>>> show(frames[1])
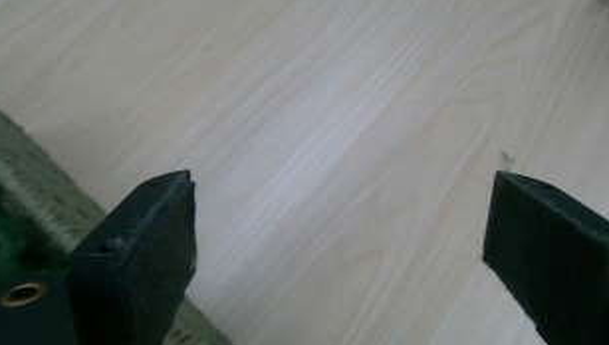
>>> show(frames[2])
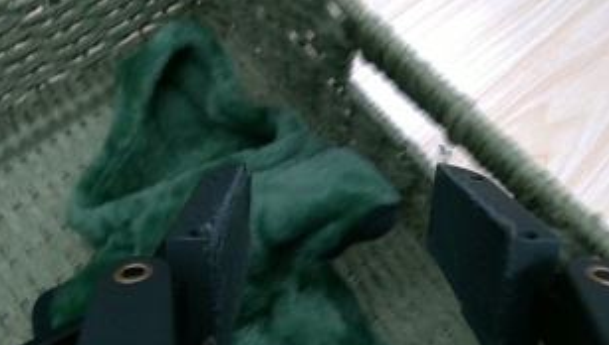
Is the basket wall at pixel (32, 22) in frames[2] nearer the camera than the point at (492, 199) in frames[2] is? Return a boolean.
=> False
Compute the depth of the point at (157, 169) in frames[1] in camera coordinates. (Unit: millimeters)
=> 278 mm.
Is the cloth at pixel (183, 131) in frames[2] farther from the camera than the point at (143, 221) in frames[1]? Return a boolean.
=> True
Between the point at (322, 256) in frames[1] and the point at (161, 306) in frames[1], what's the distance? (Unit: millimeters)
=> 177 mm.
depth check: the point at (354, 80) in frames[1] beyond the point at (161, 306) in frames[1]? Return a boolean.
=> True
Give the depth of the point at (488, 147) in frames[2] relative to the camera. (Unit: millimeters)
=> 133 mm.
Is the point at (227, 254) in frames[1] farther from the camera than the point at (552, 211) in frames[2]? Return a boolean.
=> True
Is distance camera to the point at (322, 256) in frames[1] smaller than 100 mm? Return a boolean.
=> False
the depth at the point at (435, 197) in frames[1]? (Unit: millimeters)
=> 268 mm.
